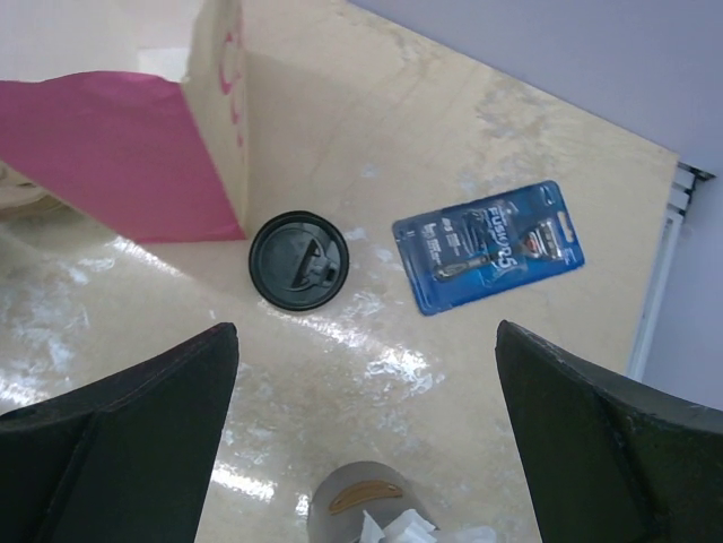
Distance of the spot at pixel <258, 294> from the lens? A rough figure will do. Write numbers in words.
Four hundred thirty-six millimetres
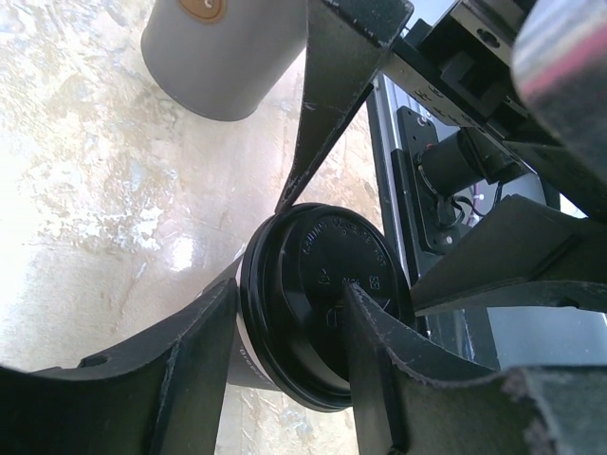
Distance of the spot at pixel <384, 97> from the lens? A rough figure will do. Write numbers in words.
Four hundred eighty-eight millimetres
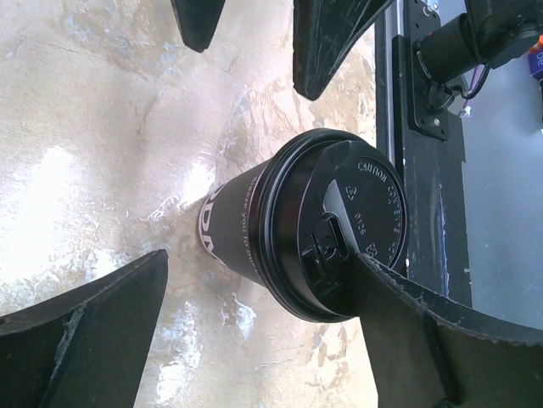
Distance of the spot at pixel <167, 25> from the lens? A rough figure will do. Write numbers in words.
Two hundred fifty-two millimetres
